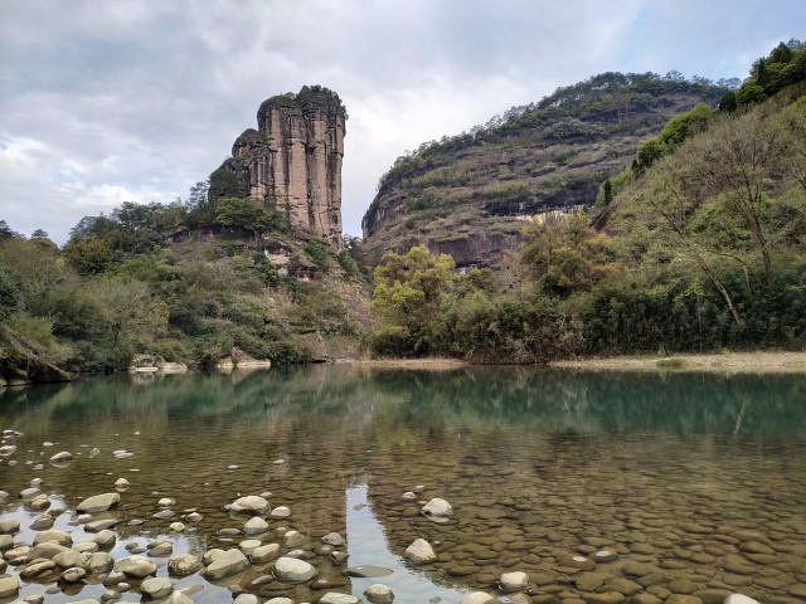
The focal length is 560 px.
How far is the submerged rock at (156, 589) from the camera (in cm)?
419.9
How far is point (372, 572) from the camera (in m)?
4.590
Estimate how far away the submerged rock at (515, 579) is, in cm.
413.3
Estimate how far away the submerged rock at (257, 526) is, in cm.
551.6
